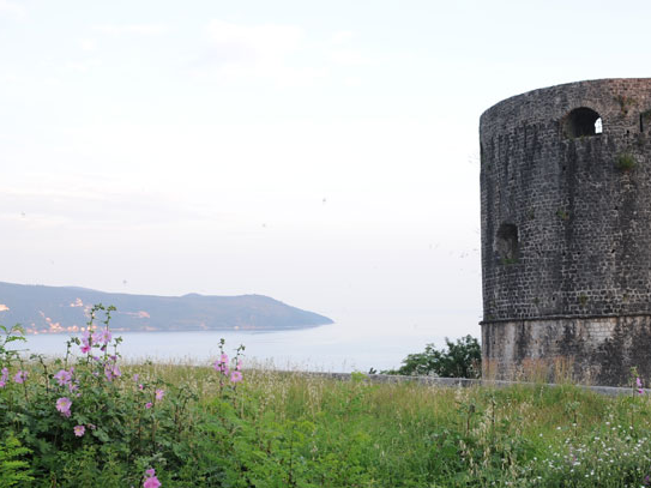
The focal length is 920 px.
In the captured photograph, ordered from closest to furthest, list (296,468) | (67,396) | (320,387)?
(296,468)
(67,396)
(320,387)

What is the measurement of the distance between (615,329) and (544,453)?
13258 mm

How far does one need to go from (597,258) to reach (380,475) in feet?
48.2

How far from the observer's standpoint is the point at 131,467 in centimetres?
717

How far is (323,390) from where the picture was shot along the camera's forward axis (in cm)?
1306

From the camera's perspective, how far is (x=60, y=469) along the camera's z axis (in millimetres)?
7179

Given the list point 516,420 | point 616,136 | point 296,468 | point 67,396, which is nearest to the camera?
point 296,468

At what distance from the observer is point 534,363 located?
22.2m

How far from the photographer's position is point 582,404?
42.4 feet

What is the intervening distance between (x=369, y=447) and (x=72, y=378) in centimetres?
282

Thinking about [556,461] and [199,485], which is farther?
[556,461]

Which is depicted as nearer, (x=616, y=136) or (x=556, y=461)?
(x=556, y=461)

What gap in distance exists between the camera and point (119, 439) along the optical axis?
759 centimetres

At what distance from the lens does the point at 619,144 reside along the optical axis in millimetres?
21662

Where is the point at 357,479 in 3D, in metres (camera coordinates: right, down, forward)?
(0.25, 1.82, 7.14)

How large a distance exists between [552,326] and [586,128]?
550 centimetres

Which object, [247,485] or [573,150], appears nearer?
[247,485]

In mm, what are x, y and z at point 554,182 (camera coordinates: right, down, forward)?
(5605, -1500, 22190)

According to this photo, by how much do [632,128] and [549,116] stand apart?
79.5 inches

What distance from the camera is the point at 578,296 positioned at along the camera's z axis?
21.8 meters

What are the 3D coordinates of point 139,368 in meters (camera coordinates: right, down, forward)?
(-3.13, 2.11, 15.89)

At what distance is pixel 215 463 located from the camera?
745 cm

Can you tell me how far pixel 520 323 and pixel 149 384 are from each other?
53.3 ft
